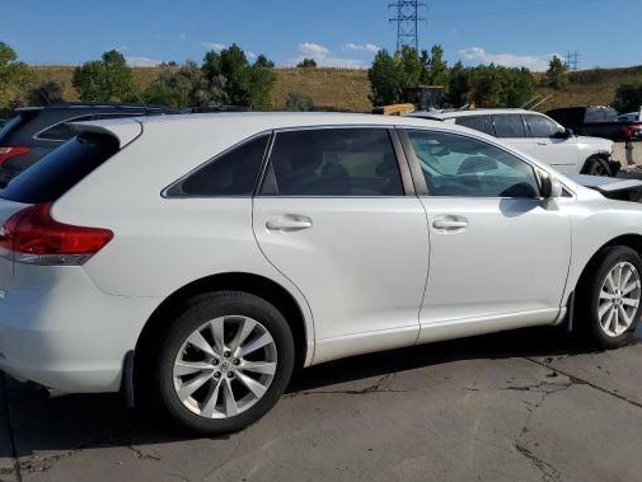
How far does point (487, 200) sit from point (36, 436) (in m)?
2.91

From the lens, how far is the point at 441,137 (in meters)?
4.51

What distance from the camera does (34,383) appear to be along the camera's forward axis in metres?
3.55

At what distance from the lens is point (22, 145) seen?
9.60 meters

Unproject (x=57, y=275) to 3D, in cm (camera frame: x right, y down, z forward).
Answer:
(-121, 16, 336)

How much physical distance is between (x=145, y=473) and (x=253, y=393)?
0.67 metres

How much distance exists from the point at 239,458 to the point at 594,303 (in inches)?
106

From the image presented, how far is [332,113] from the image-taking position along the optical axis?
4489mm

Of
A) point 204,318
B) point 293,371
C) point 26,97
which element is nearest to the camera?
point 204,318

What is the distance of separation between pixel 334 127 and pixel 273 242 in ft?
2.87

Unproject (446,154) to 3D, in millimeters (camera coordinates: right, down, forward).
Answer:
(795, -546, 4560)

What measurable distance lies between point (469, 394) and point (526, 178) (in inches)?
57.8

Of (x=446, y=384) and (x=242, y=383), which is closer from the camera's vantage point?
(x=242, y=383)

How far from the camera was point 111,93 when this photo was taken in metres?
60.2

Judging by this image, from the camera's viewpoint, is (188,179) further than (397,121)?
No

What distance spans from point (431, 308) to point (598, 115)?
94.3 feet

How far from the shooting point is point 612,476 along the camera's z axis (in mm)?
3354

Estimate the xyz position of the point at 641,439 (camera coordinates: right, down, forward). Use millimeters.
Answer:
(1679, 1039, 3725)

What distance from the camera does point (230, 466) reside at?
348cm

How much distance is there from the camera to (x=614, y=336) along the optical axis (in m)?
5.03

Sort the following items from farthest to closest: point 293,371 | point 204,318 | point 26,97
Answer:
point 26,97 > point 293,371 > point 204,318

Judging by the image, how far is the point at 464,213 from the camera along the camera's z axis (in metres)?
4.34
